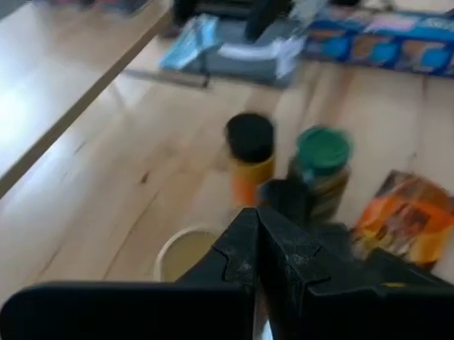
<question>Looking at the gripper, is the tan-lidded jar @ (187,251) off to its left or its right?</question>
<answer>left</answer>
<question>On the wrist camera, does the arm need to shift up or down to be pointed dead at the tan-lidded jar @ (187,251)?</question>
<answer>down</answer>
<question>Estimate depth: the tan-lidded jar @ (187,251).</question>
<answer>21 cm</answer>
